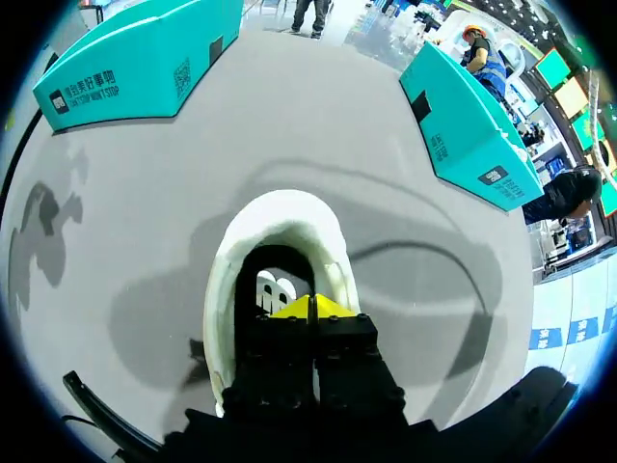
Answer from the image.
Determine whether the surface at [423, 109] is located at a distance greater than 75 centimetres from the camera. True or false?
false
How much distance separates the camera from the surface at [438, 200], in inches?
10.7
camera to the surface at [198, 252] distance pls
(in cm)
16.2
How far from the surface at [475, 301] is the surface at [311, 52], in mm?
568
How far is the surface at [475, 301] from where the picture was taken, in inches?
9.5
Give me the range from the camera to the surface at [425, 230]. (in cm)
24.5
